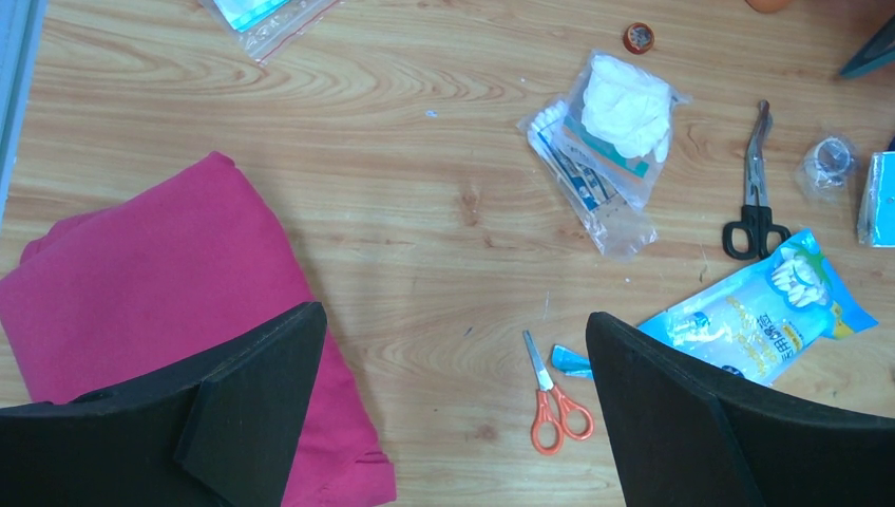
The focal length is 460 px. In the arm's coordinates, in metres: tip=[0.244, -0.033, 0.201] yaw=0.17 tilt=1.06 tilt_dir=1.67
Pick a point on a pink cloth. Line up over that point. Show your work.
Pink cloth: at (153, 275)
Where the gripper would land: (421, 328)
Offset right in the image ≈ -0.161 m
Offset up in the image ≈ 0.025 m
Image right, in the arm's axes = (cos(yaw), sin(yaw)) = (cos(0.17), sin(0.17)) = (0.986, 0.169)
Image up, in the arm's axes = (-sin(yaw), cos(yaw)) = (-0.169, 0.986)
Move = offset right · image right + offset up · image up = -0.161 · (0.986, 0.169) + 0.025 · (-0.169, 0.986) = (-0.163, -0.003) m
Target = tip + move = (0.244, -0.033) + (-0.163, -0.003) = (0.081, -0.036) m
Length of the move = √((-0.163)² + (-0.003)²) = 0.163 m
Already lined up (within 0.02 m)? 0.163 ≥ 0.02, so no
